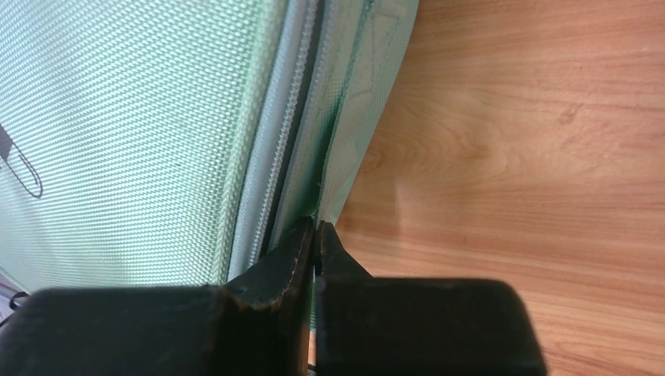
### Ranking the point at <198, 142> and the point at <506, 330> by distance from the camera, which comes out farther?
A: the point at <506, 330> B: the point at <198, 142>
B

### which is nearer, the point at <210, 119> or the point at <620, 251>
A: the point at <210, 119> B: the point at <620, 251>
A

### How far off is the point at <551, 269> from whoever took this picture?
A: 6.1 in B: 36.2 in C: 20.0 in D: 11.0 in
A

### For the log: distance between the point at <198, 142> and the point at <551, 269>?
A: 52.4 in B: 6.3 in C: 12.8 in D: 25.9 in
B

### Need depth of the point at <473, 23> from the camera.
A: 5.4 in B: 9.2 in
A

